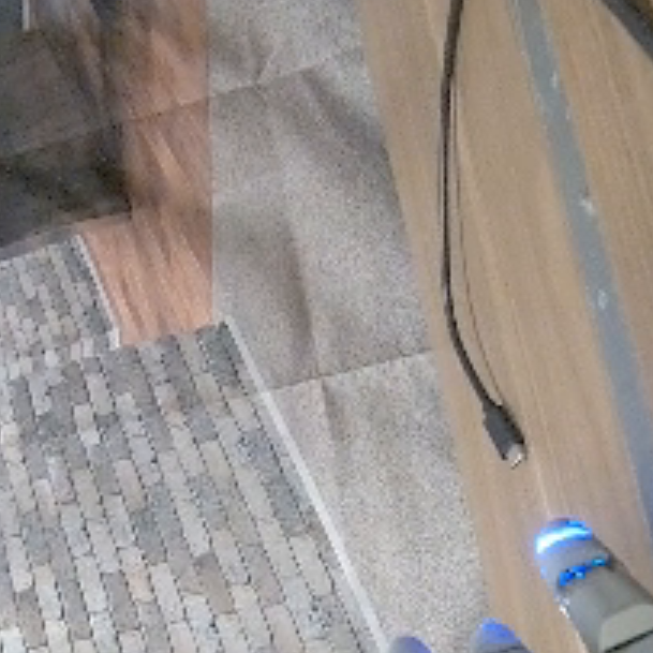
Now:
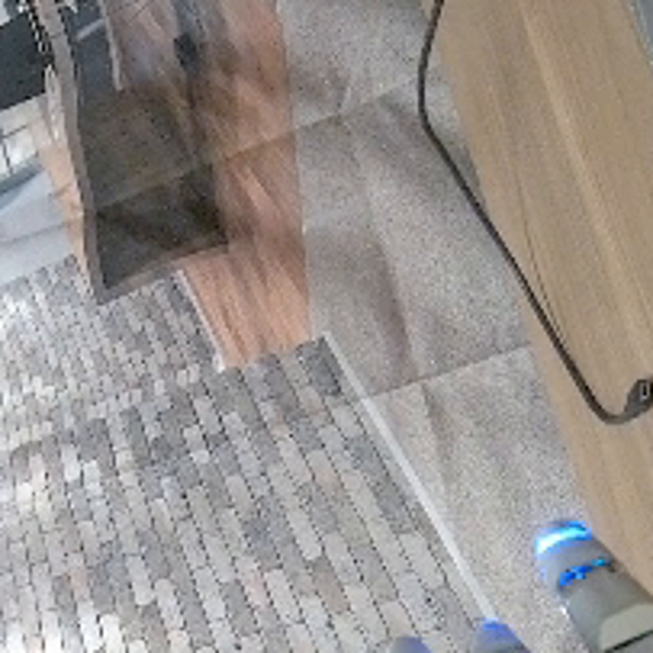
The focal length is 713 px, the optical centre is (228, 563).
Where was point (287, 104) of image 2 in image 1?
[205, 67]
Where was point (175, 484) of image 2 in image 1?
[61, 464]
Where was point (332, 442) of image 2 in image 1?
[227, 434]
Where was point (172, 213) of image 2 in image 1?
[75, 172]
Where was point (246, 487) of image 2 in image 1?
[135, 474]
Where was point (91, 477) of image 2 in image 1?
out of view
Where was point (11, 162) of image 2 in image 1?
out of view
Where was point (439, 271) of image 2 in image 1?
[347, 264]
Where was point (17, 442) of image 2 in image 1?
out of view
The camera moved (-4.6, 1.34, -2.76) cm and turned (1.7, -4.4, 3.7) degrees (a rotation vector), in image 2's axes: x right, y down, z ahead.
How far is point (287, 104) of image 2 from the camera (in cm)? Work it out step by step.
In image 1: (205, 67)
Lens distortion: small, but non-square pixels can throw off triangulation
Depth by eye ~ 58.4 cm
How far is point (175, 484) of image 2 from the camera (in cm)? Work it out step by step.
In image 1: (61, 464)
Lens distortion: small, but non-square pixels can throw off triangulation
Depth by eye ~ 59.0 cm
